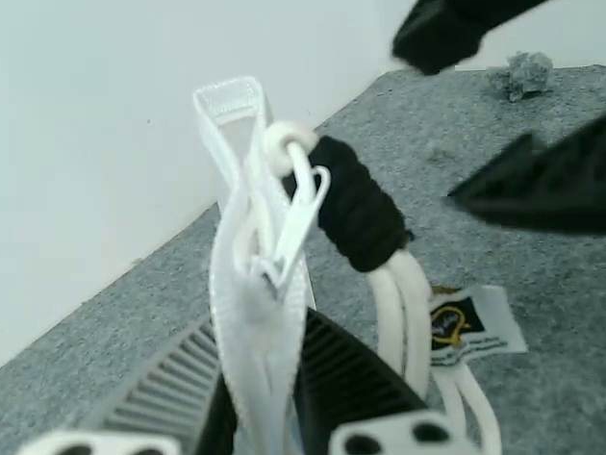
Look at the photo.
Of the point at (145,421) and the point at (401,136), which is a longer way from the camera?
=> That's the point at (401,136).
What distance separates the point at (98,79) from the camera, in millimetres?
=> Depth: 462 millimetres.
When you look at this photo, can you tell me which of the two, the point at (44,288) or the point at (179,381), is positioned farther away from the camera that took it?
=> That would be the point at (44,288).
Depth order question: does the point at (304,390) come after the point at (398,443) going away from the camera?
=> Yes.
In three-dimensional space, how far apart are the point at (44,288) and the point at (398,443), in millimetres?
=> The distance is about 516 millimetres.
